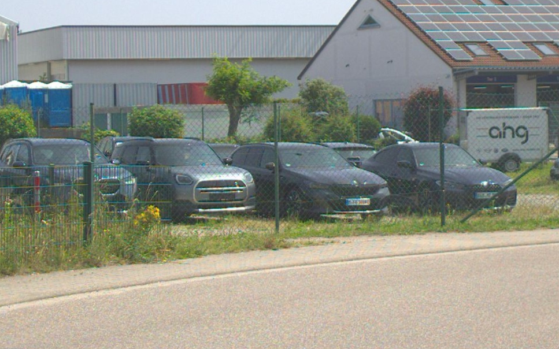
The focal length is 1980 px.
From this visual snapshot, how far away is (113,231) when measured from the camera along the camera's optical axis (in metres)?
21.5

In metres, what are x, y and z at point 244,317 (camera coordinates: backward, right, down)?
(-16.46, -0.29, 1.18)

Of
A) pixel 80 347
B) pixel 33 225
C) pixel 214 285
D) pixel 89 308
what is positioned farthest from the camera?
pixel 33 225

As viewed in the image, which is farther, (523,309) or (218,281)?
(218,281)

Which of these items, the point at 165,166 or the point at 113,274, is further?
the point at 165,166

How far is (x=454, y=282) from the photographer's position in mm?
20153

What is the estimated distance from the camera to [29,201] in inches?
863

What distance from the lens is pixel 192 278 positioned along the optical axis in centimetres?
1987

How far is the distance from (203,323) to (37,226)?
4.76 m

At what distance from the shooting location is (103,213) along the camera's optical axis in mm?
20999

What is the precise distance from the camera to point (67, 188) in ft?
71.8

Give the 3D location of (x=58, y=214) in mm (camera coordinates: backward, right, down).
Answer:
(-23826, -2657, 478)

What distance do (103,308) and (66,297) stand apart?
864 mm

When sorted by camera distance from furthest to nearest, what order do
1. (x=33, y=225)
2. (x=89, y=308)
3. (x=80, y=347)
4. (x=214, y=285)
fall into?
(x=33, y=225) > (x=214, y=285) > (x=89, y=308) > (x=80, y=347)

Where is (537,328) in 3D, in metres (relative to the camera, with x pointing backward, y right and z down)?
(-15.87, 2.06, 1.22)

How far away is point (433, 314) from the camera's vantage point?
55.5 feet

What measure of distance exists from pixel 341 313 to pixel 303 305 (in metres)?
0.92

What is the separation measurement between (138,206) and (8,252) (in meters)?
2.27

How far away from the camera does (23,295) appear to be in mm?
17614

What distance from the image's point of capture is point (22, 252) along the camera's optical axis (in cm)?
1972

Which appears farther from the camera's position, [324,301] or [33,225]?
[33,225]

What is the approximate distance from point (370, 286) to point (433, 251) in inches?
173

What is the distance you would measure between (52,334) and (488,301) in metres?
4.85
